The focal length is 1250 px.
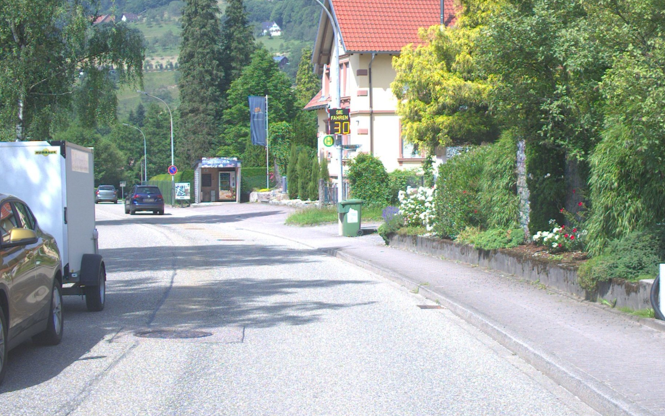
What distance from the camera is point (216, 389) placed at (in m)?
9.62

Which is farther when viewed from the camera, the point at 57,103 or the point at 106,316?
the point at 57,103

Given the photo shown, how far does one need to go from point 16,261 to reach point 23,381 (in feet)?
3.12

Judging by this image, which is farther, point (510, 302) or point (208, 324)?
point (510, 302)

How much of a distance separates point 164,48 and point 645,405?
4558 cm

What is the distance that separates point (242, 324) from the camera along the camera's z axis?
557 inches

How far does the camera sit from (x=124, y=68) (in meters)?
51.8

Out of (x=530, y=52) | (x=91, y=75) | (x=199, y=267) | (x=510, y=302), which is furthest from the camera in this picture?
(x=91, y=75)

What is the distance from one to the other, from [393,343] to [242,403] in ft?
11.9

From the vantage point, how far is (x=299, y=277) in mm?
21254

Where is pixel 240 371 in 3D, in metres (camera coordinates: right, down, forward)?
(-0.77, 1.36, 10.47)

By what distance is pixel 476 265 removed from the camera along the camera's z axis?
71.5ft

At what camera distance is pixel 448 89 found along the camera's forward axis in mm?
26003

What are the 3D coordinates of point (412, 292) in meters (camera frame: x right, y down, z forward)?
(1.18, 1.24, 18.43)

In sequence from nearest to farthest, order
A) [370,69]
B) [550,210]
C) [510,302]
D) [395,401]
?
1. [395,401]
2. [510,302]
3. [550,210]
4. [370,69]

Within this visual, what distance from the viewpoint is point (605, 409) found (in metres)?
8.67

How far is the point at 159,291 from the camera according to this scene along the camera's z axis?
60.8ft

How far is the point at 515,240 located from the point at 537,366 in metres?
9.40

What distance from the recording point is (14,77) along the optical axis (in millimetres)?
49219

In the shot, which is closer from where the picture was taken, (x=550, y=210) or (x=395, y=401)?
(x=395, y=401)

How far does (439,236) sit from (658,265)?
12.8 metres

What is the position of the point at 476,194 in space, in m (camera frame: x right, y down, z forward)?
(2.58, -0.23, 22.40)

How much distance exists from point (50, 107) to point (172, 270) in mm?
30659
